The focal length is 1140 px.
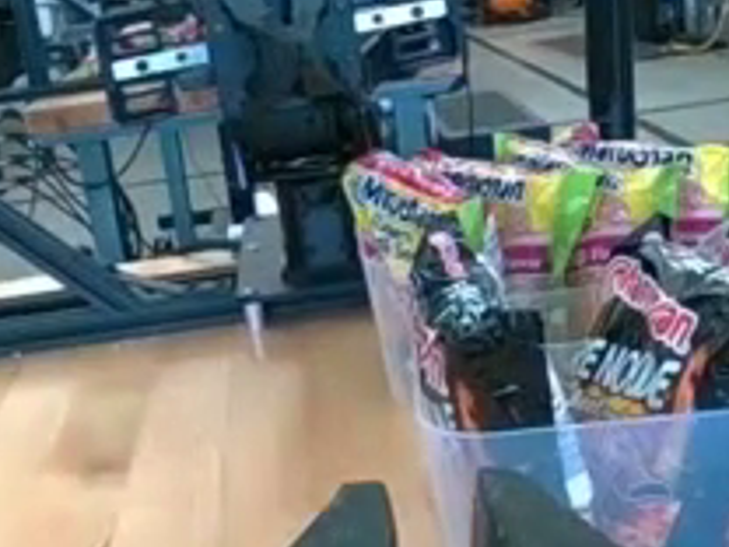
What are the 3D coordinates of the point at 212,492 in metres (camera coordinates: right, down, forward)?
(-0.073, 0.105, 0.534)

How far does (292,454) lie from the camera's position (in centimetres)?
56.0

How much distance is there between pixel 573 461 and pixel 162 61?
0.35 meters

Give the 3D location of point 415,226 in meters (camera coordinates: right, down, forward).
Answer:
(0.024, -0.022, 0.552)

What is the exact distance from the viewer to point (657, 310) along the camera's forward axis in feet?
1.34

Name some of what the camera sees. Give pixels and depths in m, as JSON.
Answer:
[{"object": "black noodle packet", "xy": [720, 376], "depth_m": 0.374}]

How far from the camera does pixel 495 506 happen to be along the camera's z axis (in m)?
0.10

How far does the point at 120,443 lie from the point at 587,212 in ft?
0.88

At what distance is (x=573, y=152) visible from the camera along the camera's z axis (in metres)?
0.61

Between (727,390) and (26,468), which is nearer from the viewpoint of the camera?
(727,390)

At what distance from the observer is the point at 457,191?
577mm

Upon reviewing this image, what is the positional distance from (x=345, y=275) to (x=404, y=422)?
0.661ft

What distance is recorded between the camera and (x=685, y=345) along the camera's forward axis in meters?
0.38

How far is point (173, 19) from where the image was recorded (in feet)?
1.98

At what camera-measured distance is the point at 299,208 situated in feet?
2.46

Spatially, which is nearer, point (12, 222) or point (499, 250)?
point (499, 250)

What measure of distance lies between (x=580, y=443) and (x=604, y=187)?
22.9 centimetres

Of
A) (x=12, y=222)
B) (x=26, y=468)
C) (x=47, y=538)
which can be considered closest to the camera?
(x=47, y=538)
